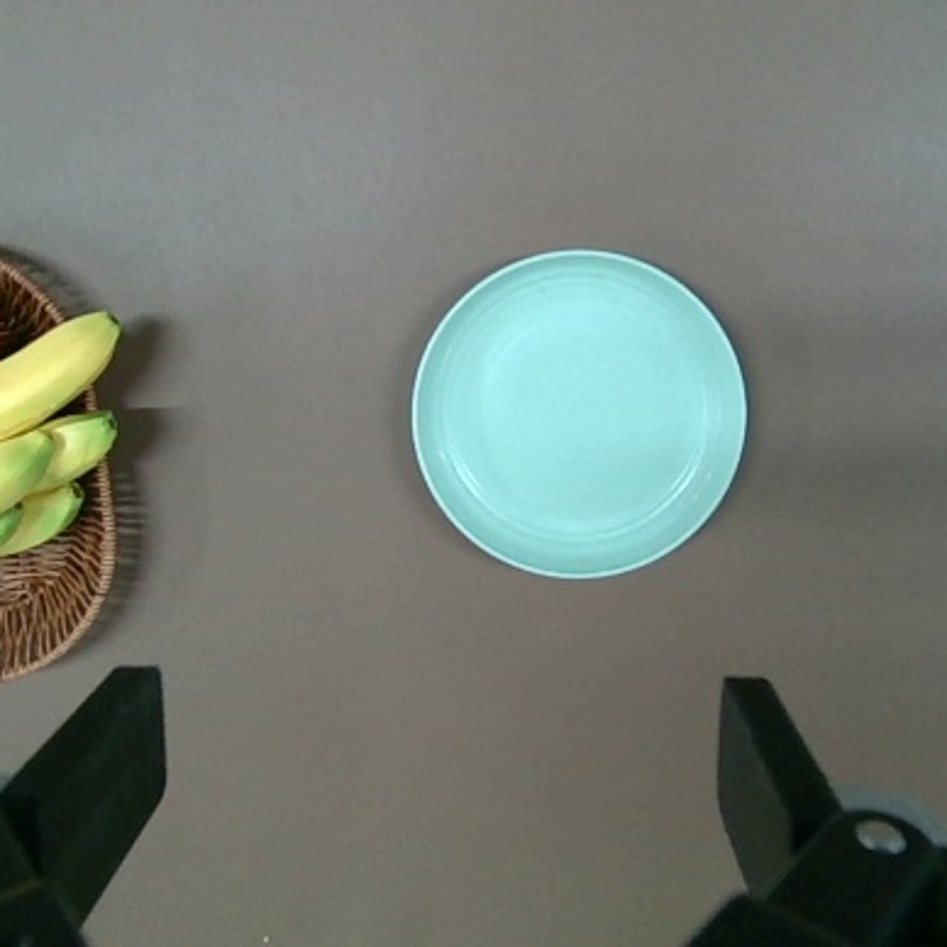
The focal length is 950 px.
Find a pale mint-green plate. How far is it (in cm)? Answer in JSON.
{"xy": [579, 386], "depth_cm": 58.3}
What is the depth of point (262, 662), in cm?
61.7
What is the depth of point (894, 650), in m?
0.60
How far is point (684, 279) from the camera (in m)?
0.58
